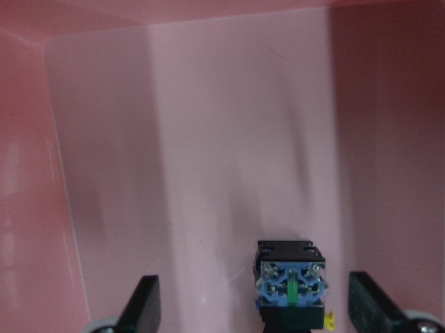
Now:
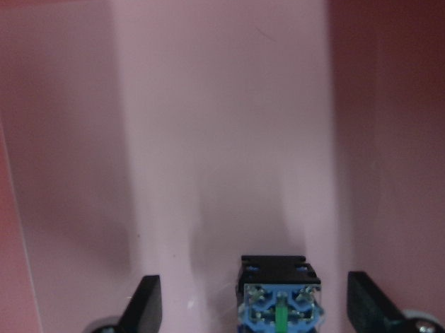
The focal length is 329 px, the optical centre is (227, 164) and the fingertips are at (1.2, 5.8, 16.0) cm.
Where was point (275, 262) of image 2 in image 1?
[287, 246]
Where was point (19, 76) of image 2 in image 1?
[72, 93]
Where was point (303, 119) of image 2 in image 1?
[310, 125]
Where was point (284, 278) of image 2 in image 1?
[295, 256]
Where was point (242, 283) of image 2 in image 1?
[259, 261]
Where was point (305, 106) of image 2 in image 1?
[311, 114]
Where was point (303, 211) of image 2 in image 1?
[310, 204]
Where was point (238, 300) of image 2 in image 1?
[256, 276]
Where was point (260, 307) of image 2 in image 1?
[274, 281]
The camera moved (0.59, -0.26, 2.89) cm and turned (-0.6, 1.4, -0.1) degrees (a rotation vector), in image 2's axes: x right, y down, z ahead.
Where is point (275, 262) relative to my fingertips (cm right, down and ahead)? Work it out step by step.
Same point in image 1: (287, 246)
Lens distortion: small
Without the rotation = (287, 246) rotated by (0.6, -1.4, 0.1) degrees = (278, 242)
Parallax in y = 242 - 262 = -20 px
Pixels from centre = 242 - 164 = 78 px
Depth = (focal length * move down - pixels from centre * move ahead) / parallax = (329 * (-0.26) - 78 * 2.89) / (-20) = (-85.54 - 225.42) / (-20) = -310.96 / (-20) = 15.5 cm
Right of the camera = (x - centre x) * depth / focal length = (275 - 227) * 15.5 / 329 = 2.3 cm
Down from the camera = (y - centre y) * depth / focal length = (262 - 164) * 15.5 / 329 = 4.6 cm
Offset = (right, down, depth) - fingertips = (2.3, 4.6, 15.5) - (1.2, 5.8, 16.0) = (1.1, -1.2, -0.5) cm
Is that point where the fingertips would close? maybe
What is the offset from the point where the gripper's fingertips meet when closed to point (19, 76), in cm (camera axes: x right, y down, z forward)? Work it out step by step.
Same point in image 1: (72, 93)
Lens distortion: small
Without the rotation = (72, 93) rotated by (0.6, -1.4, 0.1) degrees = (62, 88)
Parallax in x = 62 - 19 = 43 px
Pixels from centre = 62 - 227 = -165 px
Depth = (focal length * move right - pixels from centre * move ahead) / parallax = (329 * 0.59 - (-165) * 2.89) / 43 = (194.11 - (-476.85)) / 43 = 670.96 / 43 = 15.6 cm
Right of the camera = (x - centre x) * depth / focal length = (19 - 227) * 15.6 / 329 = -9.9 cm
Down from the camera = (y - centre y) * depth / focal length = (76 - 164) * 15.6 / 329 = -4.2 cm
Offset = (right, down, depth) - fingertips = (-9.9, -4.2, 15.6) - (1.2, 5.8, 16.0) = (-11.1, -10.0, -0.4) cm
Is that point where the fingertips would close? no
